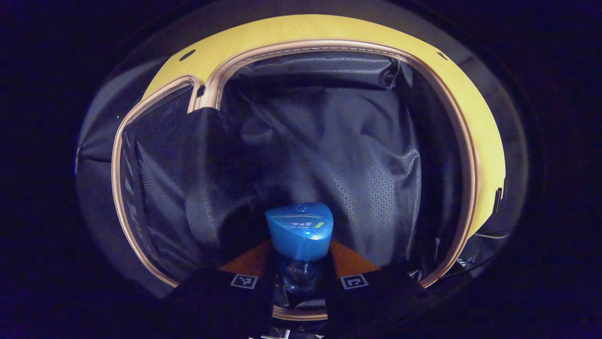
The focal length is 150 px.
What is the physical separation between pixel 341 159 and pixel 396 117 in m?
0.10

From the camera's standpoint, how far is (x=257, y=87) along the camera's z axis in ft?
0.43

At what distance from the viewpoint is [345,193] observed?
14.4 cm

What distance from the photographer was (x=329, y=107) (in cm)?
14.7

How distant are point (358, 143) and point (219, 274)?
7.02 inches

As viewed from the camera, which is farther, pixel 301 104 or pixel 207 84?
pixel 301 104

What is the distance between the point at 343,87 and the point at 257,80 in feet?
0.31

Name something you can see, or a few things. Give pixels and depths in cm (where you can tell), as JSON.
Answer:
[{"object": "open suitcase", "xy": [324, 45]}, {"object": "blue bottle", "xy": [299, 230], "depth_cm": 9.0}]

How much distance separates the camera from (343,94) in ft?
0.48

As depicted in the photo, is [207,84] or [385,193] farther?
[385,193]

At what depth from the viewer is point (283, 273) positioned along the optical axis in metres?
0.09

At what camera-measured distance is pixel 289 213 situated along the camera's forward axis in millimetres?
102

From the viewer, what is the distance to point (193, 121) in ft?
0.32

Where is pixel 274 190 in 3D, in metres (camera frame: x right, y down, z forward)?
(-0.025, 0.020, 0.142)

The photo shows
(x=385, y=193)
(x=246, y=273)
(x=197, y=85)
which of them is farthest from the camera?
(x=385, y=193)

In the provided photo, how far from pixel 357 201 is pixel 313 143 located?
81 mm

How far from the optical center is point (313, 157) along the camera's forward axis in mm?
148

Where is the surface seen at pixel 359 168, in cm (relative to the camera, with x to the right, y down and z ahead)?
(6.1, -0.4, 14.9)
